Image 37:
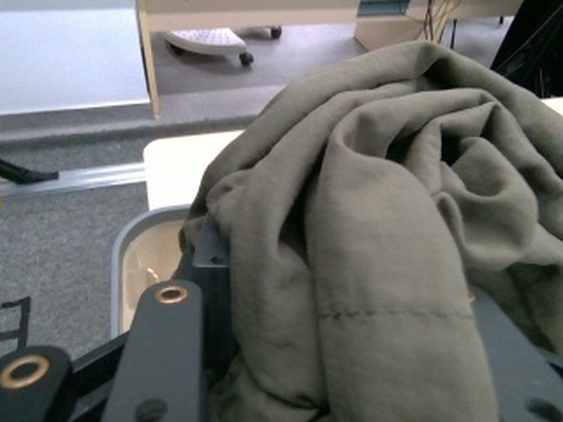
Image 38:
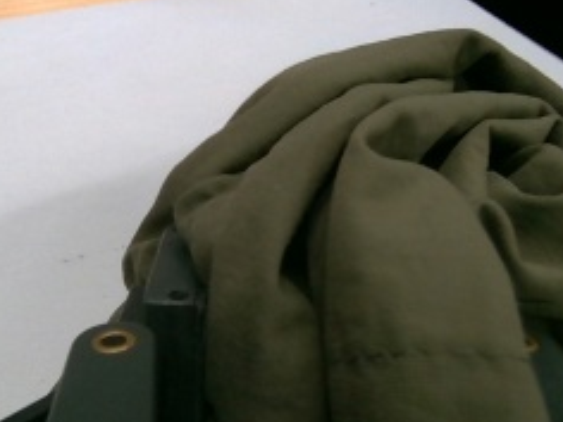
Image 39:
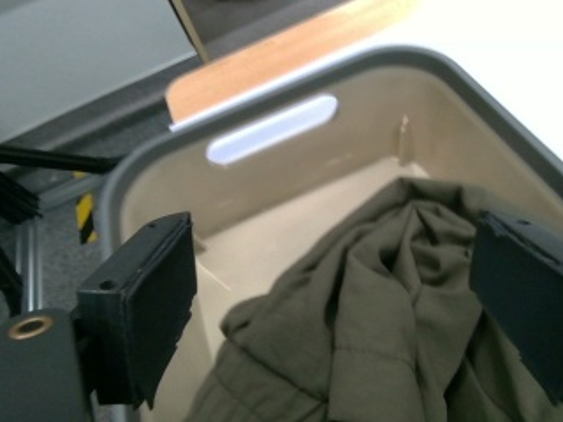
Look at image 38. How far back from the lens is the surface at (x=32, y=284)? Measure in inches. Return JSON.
{"value_in": 7.4}

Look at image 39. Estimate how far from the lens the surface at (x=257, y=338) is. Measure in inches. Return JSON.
{"value_in": 5.0}

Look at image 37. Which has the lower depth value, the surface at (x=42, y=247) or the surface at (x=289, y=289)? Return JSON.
{"value": "surface at (x=289, y=289)"}

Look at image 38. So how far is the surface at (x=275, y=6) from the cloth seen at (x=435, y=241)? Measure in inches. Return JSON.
{"value_in": 14.1}

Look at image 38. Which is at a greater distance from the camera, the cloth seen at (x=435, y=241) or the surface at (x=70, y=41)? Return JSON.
{"value": "surface at (x=70, y=41)"}

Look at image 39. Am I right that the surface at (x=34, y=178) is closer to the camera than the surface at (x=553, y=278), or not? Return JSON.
{"value": false}

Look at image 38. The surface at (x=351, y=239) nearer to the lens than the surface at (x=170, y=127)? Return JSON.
{"value": true}

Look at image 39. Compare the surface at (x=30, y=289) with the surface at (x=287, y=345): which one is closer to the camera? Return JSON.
{"value": "surface at (x=287, y=345)"}

